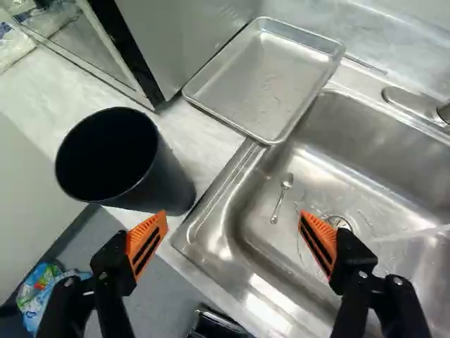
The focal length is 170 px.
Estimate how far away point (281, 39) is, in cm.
42.6
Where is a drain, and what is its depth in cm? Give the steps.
Pixel: (338, 222)
Opposite edges: (325, 219), (350, 225)
Span in the image = sqrt((350 - 325)**2 + (225 - 219)**2) = 26 px
Real span ~ 7.2 cm
Depth = focal length * real span / span in the image = 170 * 7.2 / 26 = 47.1 cm
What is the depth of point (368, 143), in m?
0.416
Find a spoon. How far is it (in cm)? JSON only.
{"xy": [286, 183], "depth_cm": 51.1}
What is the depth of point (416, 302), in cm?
8.6
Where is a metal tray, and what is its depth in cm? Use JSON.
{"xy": [263, 80], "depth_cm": 38.3}
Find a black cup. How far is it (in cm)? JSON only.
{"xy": [116, 161], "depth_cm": 21.0}
